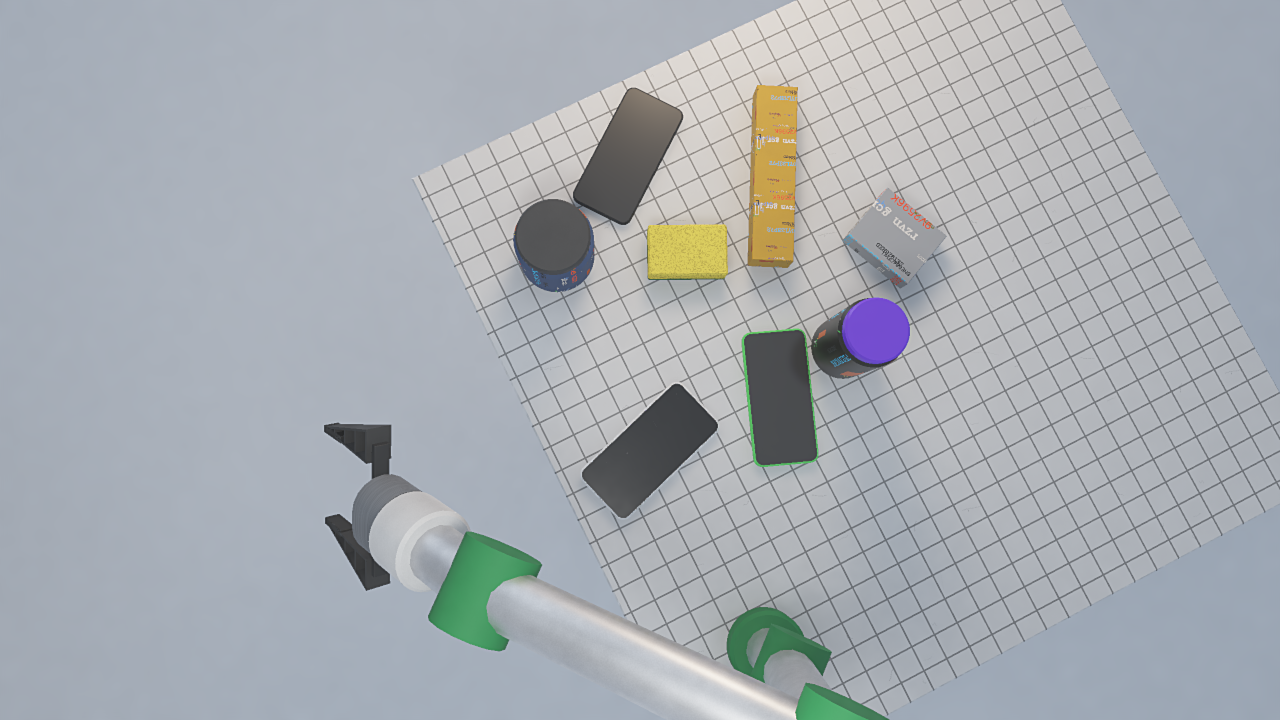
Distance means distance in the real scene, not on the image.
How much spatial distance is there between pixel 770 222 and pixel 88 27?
166.0cm

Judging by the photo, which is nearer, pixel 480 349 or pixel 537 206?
pixel 537 206

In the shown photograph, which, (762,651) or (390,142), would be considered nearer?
(762,651)

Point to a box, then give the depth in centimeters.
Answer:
(772, 176), 107.8 centimeters

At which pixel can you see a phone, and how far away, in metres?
(649, 450), 1.067 metres

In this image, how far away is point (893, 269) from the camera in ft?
3.541

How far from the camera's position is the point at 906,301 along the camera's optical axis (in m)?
1.105

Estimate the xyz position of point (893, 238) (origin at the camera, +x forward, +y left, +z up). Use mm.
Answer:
(1083, -282, 135)

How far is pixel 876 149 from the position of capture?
1123 mm

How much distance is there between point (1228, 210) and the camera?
204.6cm

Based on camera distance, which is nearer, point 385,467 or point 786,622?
point 385,467

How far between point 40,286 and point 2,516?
0.453m

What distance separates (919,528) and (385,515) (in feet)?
1.957

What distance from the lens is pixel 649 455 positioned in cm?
106.7

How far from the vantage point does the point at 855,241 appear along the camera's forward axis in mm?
1082

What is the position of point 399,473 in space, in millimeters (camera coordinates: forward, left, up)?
(1921, 474, -224)

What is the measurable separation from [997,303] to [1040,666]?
1.126m

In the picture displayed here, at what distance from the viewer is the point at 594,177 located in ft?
3.605

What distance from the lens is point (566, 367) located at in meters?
1.082
